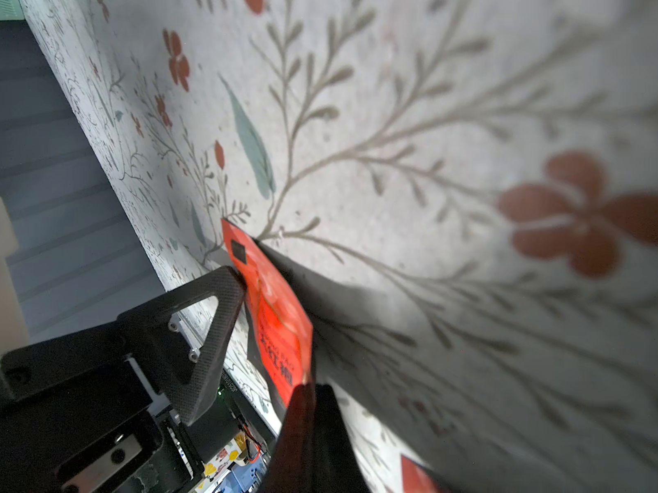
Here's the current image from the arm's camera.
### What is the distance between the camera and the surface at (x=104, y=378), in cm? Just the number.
13.4

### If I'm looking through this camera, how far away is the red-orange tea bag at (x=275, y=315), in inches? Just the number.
4.0

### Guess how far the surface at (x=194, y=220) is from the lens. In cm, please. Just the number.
14.9

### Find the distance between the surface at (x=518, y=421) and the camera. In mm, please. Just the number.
50

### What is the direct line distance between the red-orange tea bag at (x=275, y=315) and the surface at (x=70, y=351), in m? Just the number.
0.109

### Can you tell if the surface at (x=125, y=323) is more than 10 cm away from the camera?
Yes.

